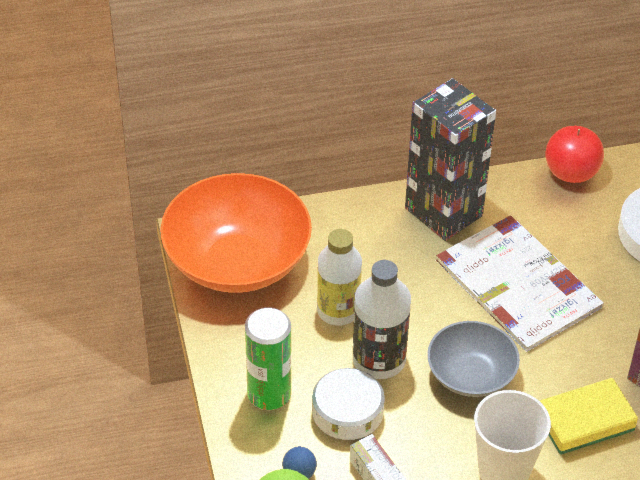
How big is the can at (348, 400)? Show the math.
Real span: about 8.7 cm
Edge pixels: (348, 368), (348, 439)
Span in pixels = 439 - 368 = 71 px
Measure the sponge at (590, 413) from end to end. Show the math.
Real span: about 10.1 cm
Edge pixels: (550, 427), (628, 402)
Span in pixels = sqrt((628 - 550)^2 + (427 - 402)^2) = 82 px
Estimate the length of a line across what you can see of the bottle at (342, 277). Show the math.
Real span: about 5.1 cm
Edge pixels: (318, 276), (360, 278)
Span in pixels = sqrt((360 - 318)^2 + (278 - 276)^2) = 42 px
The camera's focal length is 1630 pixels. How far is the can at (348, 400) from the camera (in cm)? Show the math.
Depth = focal length * real span / span in pixels = 1630 * 8.7 / 71 = 199.7 cm
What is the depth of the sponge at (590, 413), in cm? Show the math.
Depth = focal length * real span / span in pixels = 1630 * 10.1 / 82 = 200.8 cm
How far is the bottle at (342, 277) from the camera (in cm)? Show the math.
Depth = focal length * real span / span in pixels = 1630 * 5.1 / 42 = 197.9 cm
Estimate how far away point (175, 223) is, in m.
2.08
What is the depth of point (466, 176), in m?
2.05
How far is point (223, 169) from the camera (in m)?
2.50
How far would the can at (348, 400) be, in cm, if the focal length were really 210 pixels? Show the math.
Depth = focal length * real span / span in pixels = 210 * 8.7 / 71 = 25.7 cm
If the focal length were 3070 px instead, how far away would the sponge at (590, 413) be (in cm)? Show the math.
Depth = focal length * real span / span in pixels = 3070 * 10.1 / 82 = 378.1 cm
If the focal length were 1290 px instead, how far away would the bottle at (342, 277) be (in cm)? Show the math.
Depth = focal length * real span / span in pixels = 1290 * 5.1 / 42 = 156.6 cm
